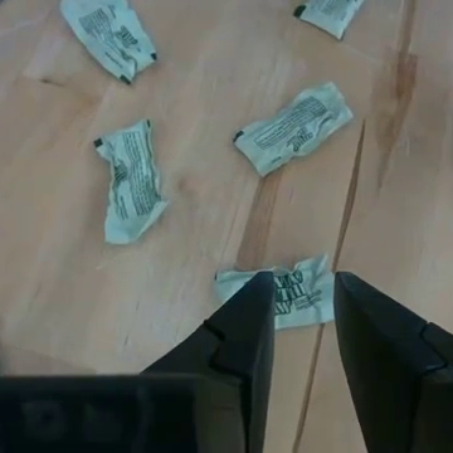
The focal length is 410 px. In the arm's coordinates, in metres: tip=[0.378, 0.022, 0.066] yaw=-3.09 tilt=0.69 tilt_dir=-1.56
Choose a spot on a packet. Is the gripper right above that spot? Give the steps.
Packet: at (283, 292)
Spot straight below the gripper: (292, 321)
Gap right in the image ≈ -0.003 m
Gap up in the image ≈ 0.012 m
Image right, in the arm's axes = (cos(yaw), sin(yaw)) = (cos(-3.09), sin(-3.09)) = (-0.999, -0.052)
Image up, in the arm's axes = (-sin(yaw), cos(yaw)) = (0.052, -0.999)
Move = gap right × image right + gap up × image up = -0.003 × (-0.999, -0.052) + 0.012 × (0.052, -0.999) = (0.004, -0.012) m
Target = tip + move = (0.378, 0.022) + (0.004, -0.012) = (0.382, 0.010) m
Distance to move = √(0.004² + (-0.012)²) = 0.013 m
Lined up (within 0.02 m)? 0.013 < 0.02, so yes
